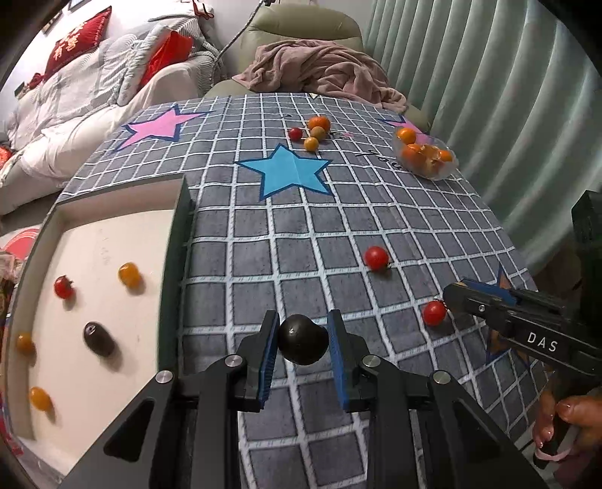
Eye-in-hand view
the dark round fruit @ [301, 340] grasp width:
27 millimeters
